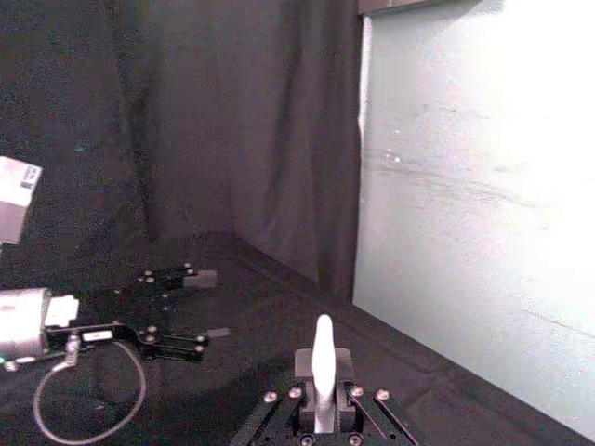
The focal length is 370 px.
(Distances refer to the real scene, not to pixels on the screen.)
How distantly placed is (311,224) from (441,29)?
1.659 feet

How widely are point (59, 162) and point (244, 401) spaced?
1.763ft

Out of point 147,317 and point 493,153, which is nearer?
point 147,317

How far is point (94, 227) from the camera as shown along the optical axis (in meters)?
0.710

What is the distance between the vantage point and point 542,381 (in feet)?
2.206

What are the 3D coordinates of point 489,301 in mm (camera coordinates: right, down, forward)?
(381, 154, 720)

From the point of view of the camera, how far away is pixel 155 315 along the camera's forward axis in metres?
0.337

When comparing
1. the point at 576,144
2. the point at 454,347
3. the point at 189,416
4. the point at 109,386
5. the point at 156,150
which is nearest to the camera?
the point at 189,416

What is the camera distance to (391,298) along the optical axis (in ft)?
2.988

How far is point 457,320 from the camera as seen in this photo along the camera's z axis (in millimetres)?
781

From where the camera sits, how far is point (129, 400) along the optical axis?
14.96 inches

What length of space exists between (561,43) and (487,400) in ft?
1.743

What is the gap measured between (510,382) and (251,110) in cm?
77.1

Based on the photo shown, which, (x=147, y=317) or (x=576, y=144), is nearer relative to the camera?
(x=147, y=317)

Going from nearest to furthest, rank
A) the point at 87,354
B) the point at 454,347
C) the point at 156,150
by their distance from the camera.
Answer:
the point at 87,354 < the point at 156,150 < the point at 454,347

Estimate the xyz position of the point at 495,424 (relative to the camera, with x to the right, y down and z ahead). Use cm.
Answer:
(19.9, 20.1, 36.4)

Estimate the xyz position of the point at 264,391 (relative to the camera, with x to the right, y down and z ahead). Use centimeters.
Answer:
(-3.6, 18.7, 40.6)

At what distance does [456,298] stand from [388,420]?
0.729 meters

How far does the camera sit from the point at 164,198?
0.785 meters

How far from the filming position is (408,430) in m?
0.113

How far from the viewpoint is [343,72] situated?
80.9 cm

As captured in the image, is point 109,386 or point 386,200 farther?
point 386,200

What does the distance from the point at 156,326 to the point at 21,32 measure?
0.550 meters
